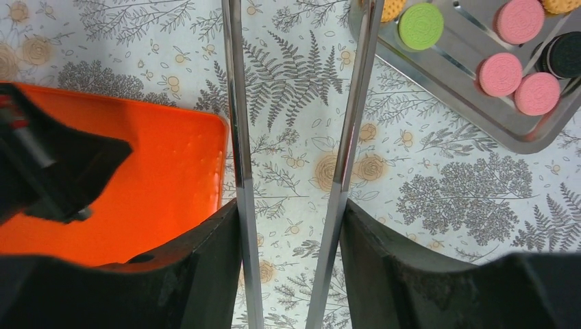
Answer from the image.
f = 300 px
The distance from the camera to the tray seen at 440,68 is 0.31 meters.
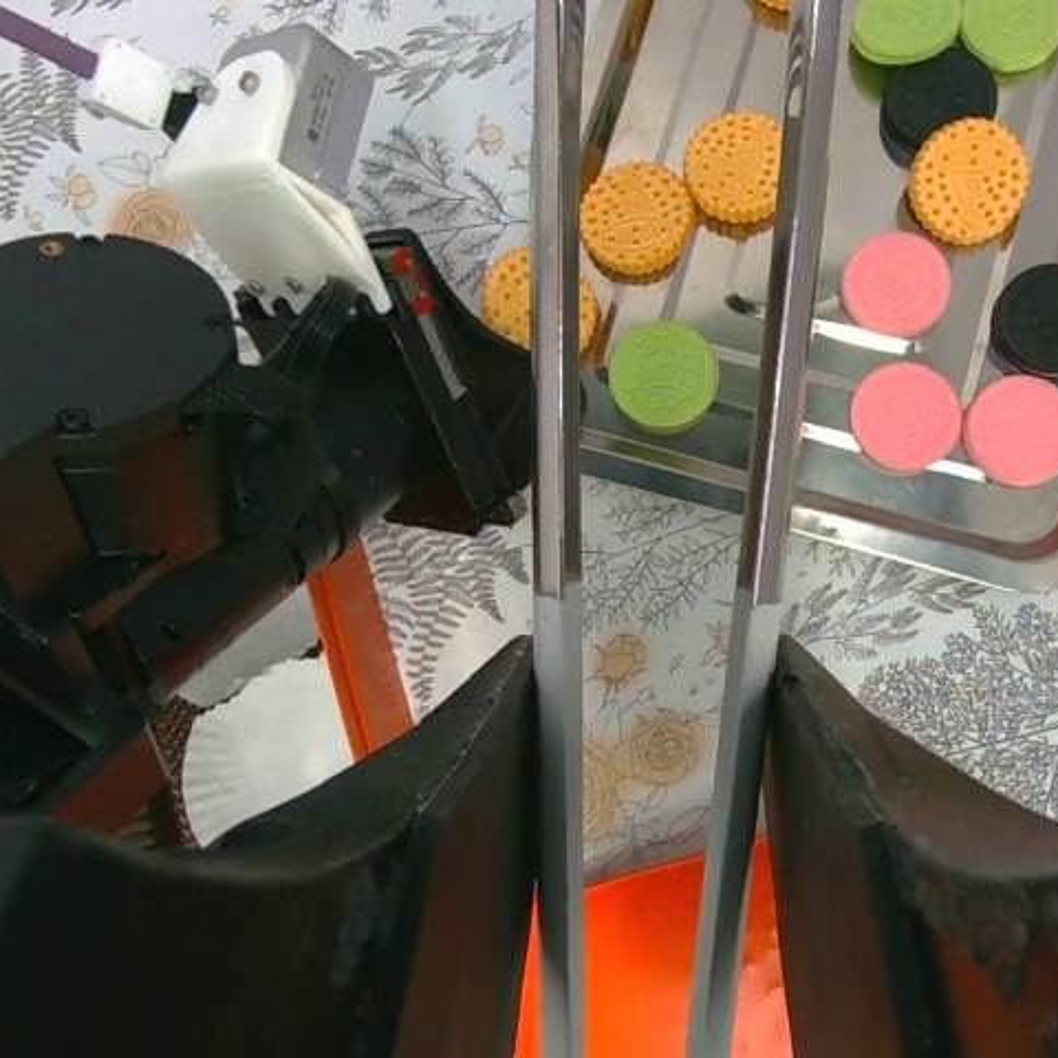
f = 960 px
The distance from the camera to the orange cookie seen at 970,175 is 0.38 meters.
